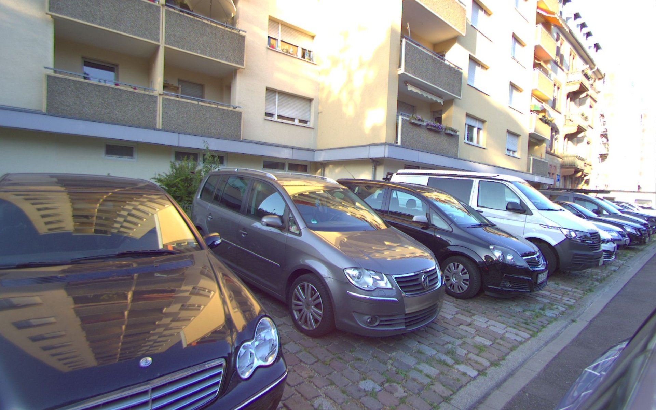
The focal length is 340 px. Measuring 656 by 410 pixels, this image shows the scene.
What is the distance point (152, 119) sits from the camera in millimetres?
10952

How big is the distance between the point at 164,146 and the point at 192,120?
1.29 metres

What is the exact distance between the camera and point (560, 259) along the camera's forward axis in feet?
21.1

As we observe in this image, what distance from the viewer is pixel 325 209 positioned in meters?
5.34

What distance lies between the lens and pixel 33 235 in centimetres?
304

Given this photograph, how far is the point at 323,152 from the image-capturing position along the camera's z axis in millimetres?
14061

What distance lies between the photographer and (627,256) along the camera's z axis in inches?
377

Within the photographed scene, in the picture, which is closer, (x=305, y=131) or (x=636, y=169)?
(x=305, y=131)

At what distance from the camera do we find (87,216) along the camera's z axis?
12.8 ft

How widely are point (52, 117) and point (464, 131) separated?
51.9ft

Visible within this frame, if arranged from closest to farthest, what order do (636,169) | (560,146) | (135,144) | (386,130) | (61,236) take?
(61,236), (135,144), (386,130), (560,146), (636,169)

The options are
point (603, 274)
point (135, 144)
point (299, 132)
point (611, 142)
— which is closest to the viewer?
point (603, 274)

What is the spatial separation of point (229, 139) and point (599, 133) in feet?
133

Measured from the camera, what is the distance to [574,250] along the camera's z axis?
20.4ft

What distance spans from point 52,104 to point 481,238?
36.6ft

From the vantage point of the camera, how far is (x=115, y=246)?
2547mm

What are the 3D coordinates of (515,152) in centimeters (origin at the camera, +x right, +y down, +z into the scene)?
(1203, -294, 2130)

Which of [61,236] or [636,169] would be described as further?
[636,169]

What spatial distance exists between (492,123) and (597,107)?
72.4 feet

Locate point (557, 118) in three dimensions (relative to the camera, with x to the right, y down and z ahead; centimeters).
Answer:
(1806, -614, 2622)

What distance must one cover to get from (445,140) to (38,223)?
13.9 metres

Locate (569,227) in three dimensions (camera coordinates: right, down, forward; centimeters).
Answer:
(457, 47, 632)

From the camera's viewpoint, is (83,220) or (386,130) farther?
(386,130)
